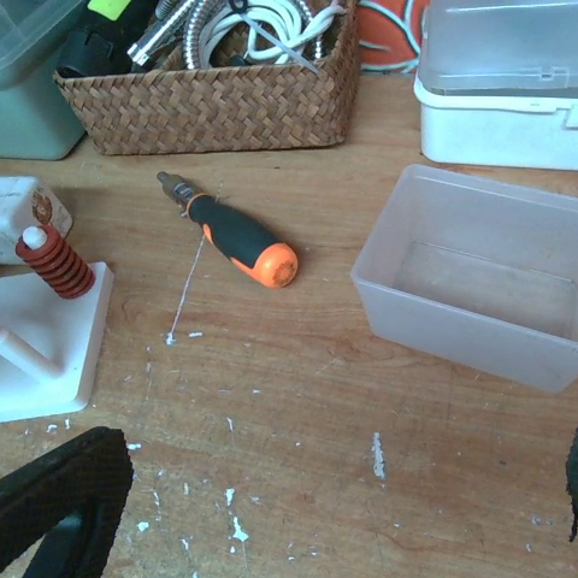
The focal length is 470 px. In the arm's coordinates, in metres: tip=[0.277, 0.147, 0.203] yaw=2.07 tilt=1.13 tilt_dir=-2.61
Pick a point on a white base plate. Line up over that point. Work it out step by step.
White base plate: pixel (63, 328)
Spot straight below the gripper: (376, 569)
Error right in the image ~ -0.225 m
Error up in the image ~ 0.150 m
Image right, in the arm's axes = (cos(yaw), sin(yaw)) = (cos(2.07), sin(2.07)) = (-0.479, 0.878)
Image up, in the arm's axes = (-sin(yaw), cos(yaw)) = (-0.878, -0.479)
Move = error right * image right + error up * image up = -0.225 * (-0.479, 0.878) + 0.150 * (-0.878, -0.479) = (-0.024, -0.269) m
New position = tip + move = (0.277, 0.147) + (-0.024, -0.269) = (0.253, -0.122) m
Length of the move = sqrt((-0.024)**2 + (-0.269)**2) = 0.270 m
Lined up to begin with (within 0.02 m)? 0.270 >= 0.02, so no
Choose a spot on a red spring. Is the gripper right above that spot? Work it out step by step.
Red spring: pixel (54, 261)
Spot straight below the gripper: (376, 569)
Error right in the image ~ -0.218 m
Error up in the image ~ 0.178 m
Image right, in the arm's axes = (cos(yaw), sin(yaw)) = (cos(2.07), sin(2.07)) = (-0.479, 0.878)
Image up, in the arm's axes = (-sin(yaw), cos(yaw)) = (-0.878, -0.479)
Move = error right * image right + error up * image up = -0.218 * (-0.479, 0.878) + 0.178 * (-0.878, -0.479) = (-0.052, -0.277) m
New position = tip + move = (0.277, 0.147) + (-0.052, -0.277) = (0.225, -0.130) m
Length of the move = sqrt((-0.052)**2 + (-0.277)**2) = 0.282 m
Lined up (within 0.02 m)? 0.282 >= 0.02, so no
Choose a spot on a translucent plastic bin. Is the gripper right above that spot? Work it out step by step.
Translucent plastic bin: pixel (488, 276)
Spot straight below the gripper: (376, 569)
Error right in the image ~ 0.090 m
Error up in the image ~ 0.189 m
Image right, in the arm's axes = (cos(yaw), sin(yaw)) = (cos(2.07), sin(2.07)) = (-0.479, 0.878)
Image up, in the arm's axes = (-sin(yaw), cos(yaw)) = (-0.878, -0.479)
Move = error right * image right + error up * image up = 0.090 * (-0.479, 0.878) + 0.189 * (-0.878, -0.479) = (-0.209, -0.012) m
New position = tip + move = (0.277, 0.147) + (-0.209, -0.012) = (0.068, 0.135) m
Length of the move = sqrt((-0.209)**2 + (-0.012)**2) = 0.209 m
Lined up (within 0.02 m)? 0.209 >= 0.02, so no
